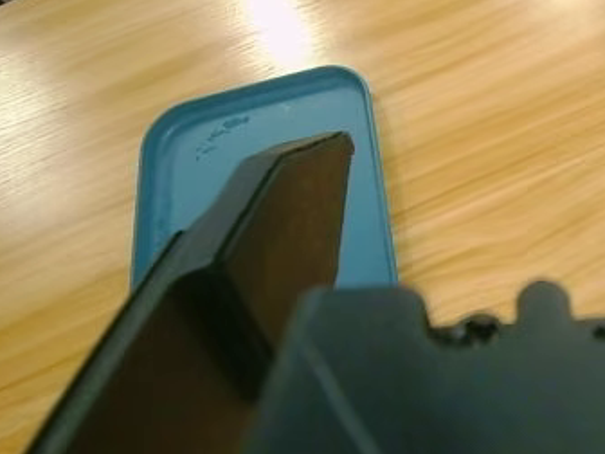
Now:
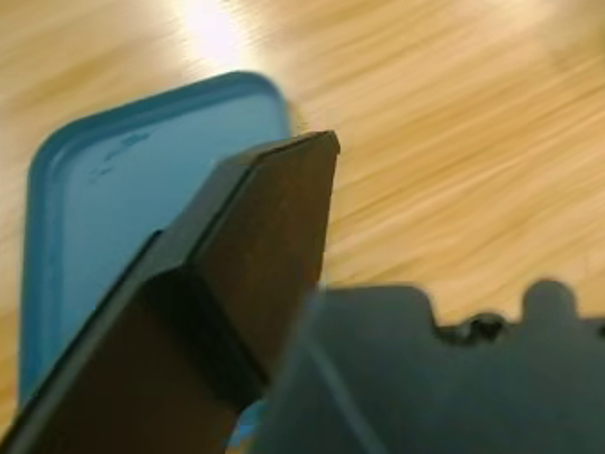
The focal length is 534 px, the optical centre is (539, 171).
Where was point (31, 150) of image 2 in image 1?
[144, 127]
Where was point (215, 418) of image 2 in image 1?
on the gripper
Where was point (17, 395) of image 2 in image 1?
hidden
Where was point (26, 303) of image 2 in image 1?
[133, 264]
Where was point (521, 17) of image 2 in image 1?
[588, 26]
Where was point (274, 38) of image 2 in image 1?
[359, 37]
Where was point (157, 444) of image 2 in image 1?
on the gripper
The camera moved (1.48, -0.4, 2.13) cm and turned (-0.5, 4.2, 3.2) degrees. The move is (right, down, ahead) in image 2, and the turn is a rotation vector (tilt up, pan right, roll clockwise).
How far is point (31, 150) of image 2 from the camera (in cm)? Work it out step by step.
Match in image 1: (144, 127)
Lens distortion: too large to triangulate
Depth by eye ≈ 36.5 cm
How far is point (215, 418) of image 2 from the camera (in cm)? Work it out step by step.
Match in image 1: it moves with the camera, so can't triangulate
Depth by eye ≈ 7.9 cm
